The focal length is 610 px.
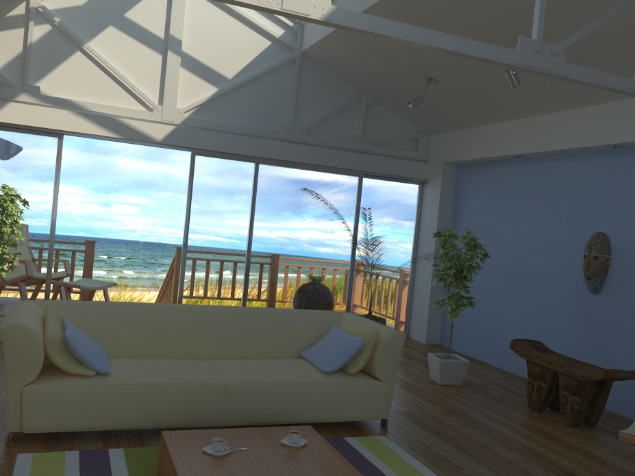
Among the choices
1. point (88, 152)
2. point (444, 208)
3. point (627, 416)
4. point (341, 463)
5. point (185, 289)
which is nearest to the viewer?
point (341, 463)

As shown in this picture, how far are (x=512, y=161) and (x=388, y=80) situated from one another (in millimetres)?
1580

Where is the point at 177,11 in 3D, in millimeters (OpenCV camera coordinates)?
(-1464, -2376, 6359)

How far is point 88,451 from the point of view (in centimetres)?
317

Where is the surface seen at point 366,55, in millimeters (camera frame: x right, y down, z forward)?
(507, -1875, 6252)

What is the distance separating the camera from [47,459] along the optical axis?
3036mm

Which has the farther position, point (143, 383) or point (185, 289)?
point (185, 289)

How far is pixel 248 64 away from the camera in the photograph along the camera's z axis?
6739 mm

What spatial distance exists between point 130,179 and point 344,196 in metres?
6.89

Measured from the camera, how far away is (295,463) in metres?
2.78

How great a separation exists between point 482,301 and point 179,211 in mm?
7952

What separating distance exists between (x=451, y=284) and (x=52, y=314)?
10.6ft

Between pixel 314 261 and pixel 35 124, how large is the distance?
3274 mm

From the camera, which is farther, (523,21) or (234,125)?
(234,125)

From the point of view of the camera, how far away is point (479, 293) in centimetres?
676

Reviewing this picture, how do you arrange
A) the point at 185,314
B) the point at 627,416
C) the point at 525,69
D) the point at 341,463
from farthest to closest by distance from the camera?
the point at 627,416 > the point at 185,314 > the point at 525,69 > the point at 341,463

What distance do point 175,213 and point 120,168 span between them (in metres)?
1.42

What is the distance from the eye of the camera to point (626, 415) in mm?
4905

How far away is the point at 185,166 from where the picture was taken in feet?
42.4

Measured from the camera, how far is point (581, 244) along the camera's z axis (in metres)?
5.48

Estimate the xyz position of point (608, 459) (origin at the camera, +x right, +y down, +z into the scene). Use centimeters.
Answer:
(184, 140, 385)

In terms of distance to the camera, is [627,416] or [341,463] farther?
[627,416]

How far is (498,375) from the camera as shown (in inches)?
236
